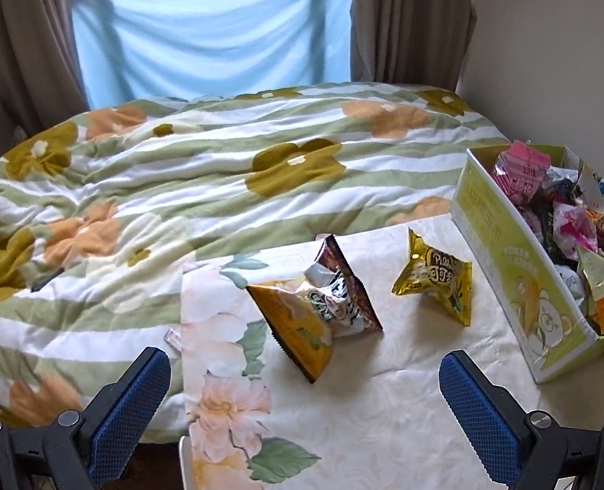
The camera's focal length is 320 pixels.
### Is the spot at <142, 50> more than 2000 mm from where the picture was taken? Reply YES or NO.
NO.

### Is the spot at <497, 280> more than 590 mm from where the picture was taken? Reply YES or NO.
NO.

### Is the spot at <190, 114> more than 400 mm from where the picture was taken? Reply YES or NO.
YES.

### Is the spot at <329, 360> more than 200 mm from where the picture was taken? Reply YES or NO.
YES.

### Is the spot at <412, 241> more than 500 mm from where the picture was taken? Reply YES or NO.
NO.

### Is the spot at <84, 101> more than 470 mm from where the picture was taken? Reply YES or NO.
YES.

